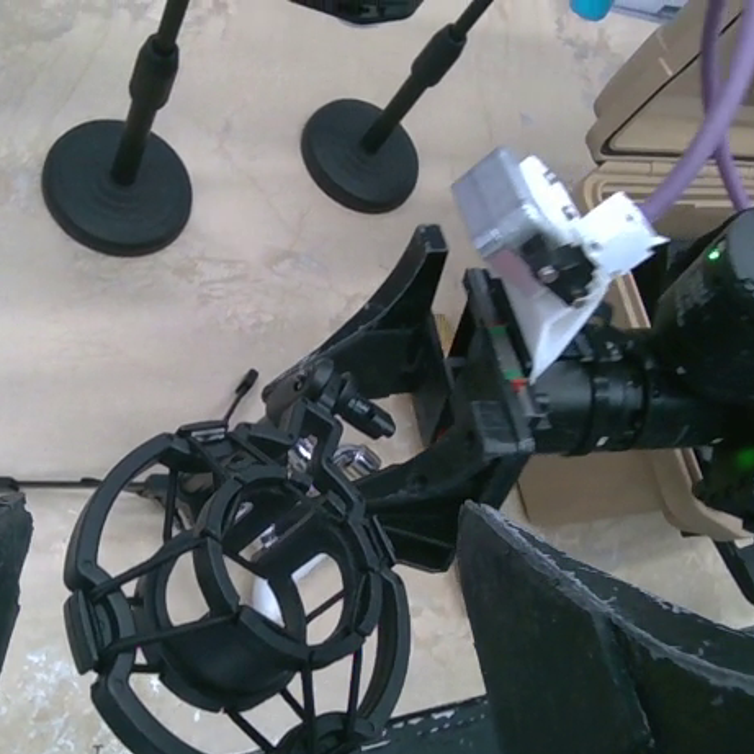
Which way, and how far, should the hand shift sideways to be centered on the round shock mount at (234, 661)? 0.4 cm to the left
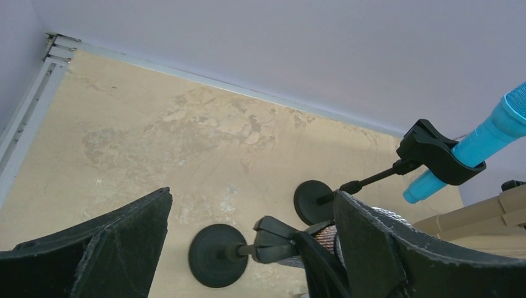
Which way, and how far, should the hand shift sideways to be centered on the black stand at (424, 149)? 21.5 cm to the right
